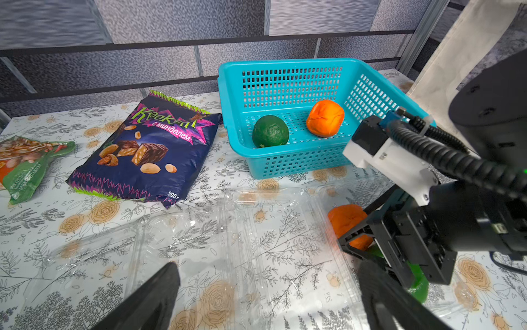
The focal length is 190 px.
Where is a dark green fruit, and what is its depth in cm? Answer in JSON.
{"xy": [269, 131], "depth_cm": 32.5}
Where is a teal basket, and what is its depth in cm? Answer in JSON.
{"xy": [280, 88], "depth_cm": 43.6}
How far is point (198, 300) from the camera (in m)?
0.226
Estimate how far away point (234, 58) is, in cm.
50.1
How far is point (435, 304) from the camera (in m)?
0.240
